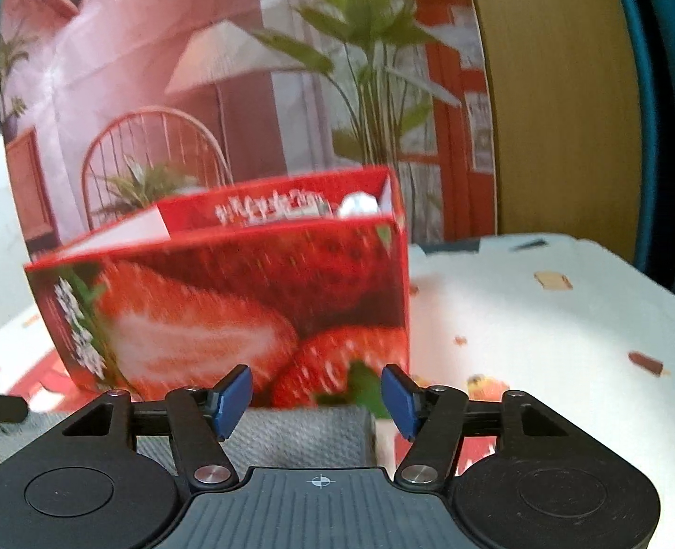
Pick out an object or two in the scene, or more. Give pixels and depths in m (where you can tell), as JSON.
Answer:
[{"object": "blue curtain", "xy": [672, 114]}, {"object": "box", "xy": [239, 308], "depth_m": 0.189}]

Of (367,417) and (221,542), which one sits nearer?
(221,542)

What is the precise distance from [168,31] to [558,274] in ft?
2.667

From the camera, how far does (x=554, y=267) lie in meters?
0.385

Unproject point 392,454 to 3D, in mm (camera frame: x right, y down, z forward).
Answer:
(33, 104, 183)

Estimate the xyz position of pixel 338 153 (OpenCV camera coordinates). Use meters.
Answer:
(0.004, -0.225, 0.626)

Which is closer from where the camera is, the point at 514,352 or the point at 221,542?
the point at 221,542

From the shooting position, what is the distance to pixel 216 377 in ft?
0.698

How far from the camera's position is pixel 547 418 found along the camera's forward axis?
71 mm

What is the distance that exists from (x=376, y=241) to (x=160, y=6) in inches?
30.15

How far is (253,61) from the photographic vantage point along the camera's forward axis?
0.565 meters

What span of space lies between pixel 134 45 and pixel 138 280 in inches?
27.36

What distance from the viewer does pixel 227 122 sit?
61.6 cm

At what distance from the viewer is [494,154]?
588 millimetres

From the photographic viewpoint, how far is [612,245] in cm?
55.5

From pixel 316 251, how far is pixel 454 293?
0.237m

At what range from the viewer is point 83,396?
0.811ft

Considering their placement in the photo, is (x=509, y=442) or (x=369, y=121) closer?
(x=509, y=442)
